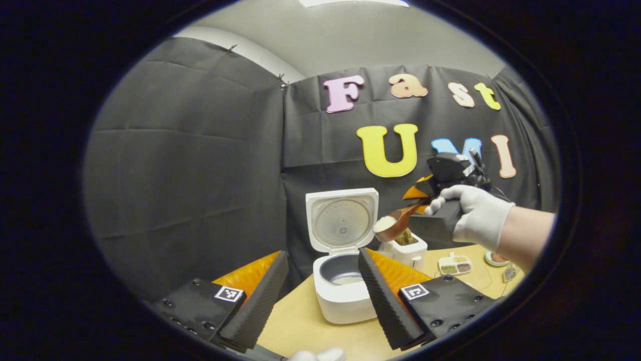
how far away is the spot at (278, 144) from the spot at (439, 104)
I need it in mm. Leave out the unit.
1132

Are the camera and the spot at (327, 273) separated by more than 1000 millimeters? Yes or no?
no

The spot at (241, 287) or the spot at (278, 144), which one's closer?
spot at (241, 287)

Quick one: how much further out is the spot at (272, 118) than the spot at (439, 104) (mm)? Leave out the unit.
348

How far away does the spot at (223, 202) sit from the point where this was shot (mm)? Leave out the unit.
664

What is the Euclidean distance between the spot at (241, 287) and the spot at (223, 202) (mm)? Leave out the unit.
725

